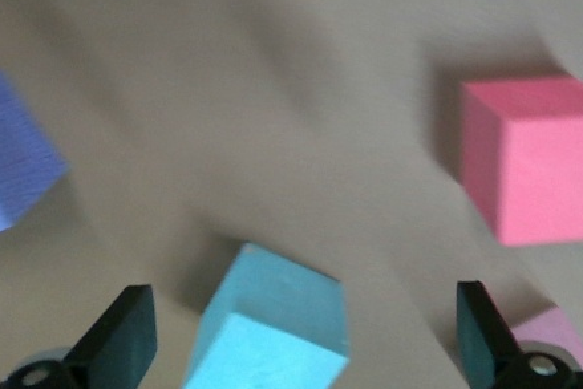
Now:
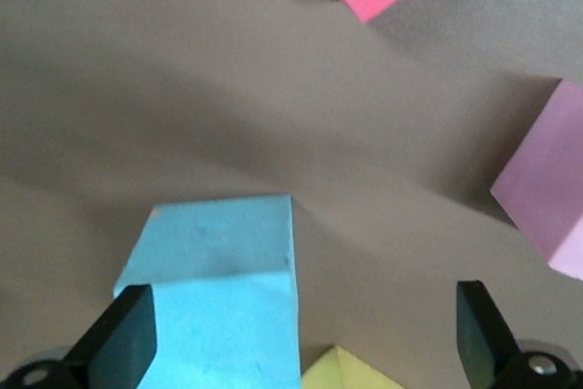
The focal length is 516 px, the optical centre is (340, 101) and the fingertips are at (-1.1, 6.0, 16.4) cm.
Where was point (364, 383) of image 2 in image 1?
out of view
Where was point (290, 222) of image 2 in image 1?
[342, 309]
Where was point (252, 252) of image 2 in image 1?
[316, 324]
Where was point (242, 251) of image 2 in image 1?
[309, 319]
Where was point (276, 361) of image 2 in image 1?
out of view
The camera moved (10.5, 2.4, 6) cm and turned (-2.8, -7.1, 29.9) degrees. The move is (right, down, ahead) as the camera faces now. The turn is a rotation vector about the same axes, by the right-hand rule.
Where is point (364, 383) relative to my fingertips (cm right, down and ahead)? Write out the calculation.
Same point in image 1: out of view, so can't triangulate
Estimated depth ≈ 25.6 cm
Right of the camera = (x − centre x) × depth / focal length = (364 − 340) × 25.6 / 516 = 1.2 cm
Down from the camera = (y − centre y) × depth / focal length = (383 − 101) × 25.6 / 516 = 14.0 cm
Offset = (right, down, depth) − fingertips = (1.2, 14.0, 25.6) − (-1.1, 6.0, 16.4) = (2.3, 8.0, 9.2) cm
Between the fingers? no
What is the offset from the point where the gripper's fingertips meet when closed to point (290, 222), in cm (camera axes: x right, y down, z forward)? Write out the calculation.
Same point in image 1: (342, 309)
Lens distortion: small
Without the rotation = (342, 309) rotated by (2.8, 7.1, -29.9) degrees = (501, 240)
Parallax in x = 501 − 290 = 211 px
Pixels from centre = 501 − 340 = 161 px
Depth = (focal length × move right − pixels from centre × move ahead) / parallax = (516 × 10.5 − 161 × 6) / 211 = (5418 − 966) / 211 = 4452 / 211 = 21.1 cm
Right of the camera = (x − centre x) × depth / focal length = (290 − 340) × 21.1 / 516 = -2.0 cm
Down from the camera = (y − centre y) × depth / focal length = (222 − 101) × 21.1 / 516 = 4.9 cm
Offset = (right, down, depth) − fingertips = (-2.0, 4.9, 21.1) − (-1.1, 6.0, 16.4) = (-0.9, -1.1, 4.7) cm
Between the fingers? no
